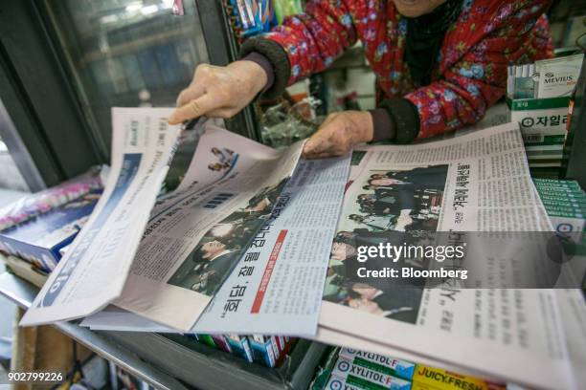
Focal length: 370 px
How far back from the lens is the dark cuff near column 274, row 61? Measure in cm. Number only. 62.2
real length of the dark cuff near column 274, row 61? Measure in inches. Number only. 3.9
